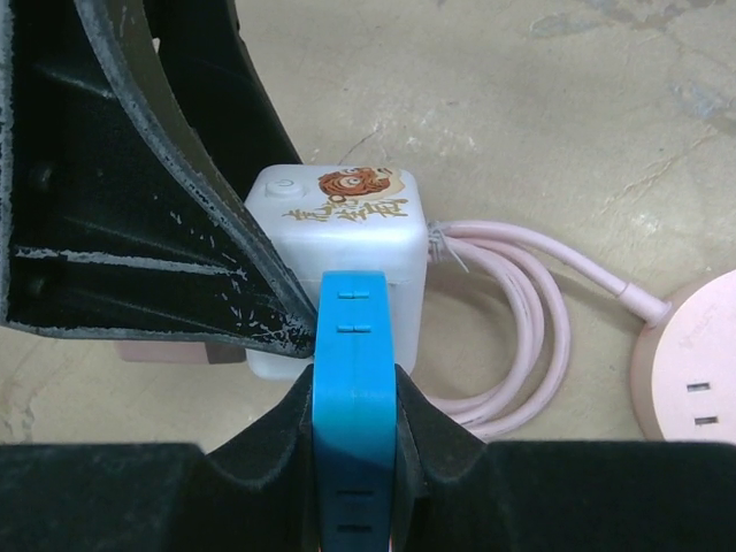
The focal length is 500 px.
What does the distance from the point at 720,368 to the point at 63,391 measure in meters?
0.345

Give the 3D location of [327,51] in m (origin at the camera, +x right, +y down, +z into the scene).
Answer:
(-0.024, -0.131, 0.291)

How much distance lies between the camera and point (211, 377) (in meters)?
0.279

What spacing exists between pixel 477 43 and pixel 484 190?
0.082 m

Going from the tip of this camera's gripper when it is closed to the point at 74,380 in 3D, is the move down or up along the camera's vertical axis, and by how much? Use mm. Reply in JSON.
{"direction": "down", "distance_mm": 36}

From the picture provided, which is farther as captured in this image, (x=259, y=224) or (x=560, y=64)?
(x=560, y=64)

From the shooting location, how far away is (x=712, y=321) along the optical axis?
19.5 centimetres

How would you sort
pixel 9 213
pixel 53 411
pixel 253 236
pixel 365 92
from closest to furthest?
pixel 9 213, pixel 253 236, pixel 365 92, pixel 53 411

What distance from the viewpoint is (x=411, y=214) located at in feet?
0.476

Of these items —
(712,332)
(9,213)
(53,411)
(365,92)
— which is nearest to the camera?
(9,213)

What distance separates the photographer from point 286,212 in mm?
145

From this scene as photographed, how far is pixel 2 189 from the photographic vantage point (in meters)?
0.096

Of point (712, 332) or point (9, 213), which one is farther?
point (712, 332)

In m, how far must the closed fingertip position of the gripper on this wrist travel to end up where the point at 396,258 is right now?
0.036

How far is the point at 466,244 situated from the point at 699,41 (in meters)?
0.148

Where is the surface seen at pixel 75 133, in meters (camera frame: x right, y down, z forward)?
(-0.062, -0.030, 0.104)

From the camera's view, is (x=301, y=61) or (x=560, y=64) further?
(x=301, y=61)

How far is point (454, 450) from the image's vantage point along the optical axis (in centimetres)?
8.0

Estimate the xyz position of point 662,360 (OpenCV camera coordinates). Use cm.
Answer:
(11.6, 3.3, 19.7)

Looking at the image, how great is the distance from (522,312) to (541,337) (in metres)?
0.015

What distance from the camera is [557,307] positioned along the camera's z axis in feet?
0.750

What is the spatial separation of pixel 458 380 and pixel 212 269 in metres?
0.153

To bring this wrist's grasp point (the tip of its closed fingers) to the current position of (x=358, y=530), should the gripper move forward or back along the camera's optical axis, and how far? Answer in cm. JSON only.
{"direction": "back", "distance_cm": 4.5}

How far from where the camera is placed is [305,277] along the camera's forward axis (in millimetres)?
141

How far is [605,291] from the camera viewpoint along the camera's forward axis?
0.761 ft

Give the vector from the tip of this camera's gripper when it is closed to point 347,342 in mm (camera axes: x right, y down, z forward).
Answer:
(-1, -14, -40)

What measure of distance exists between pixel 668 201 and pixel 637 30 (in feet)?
0.290
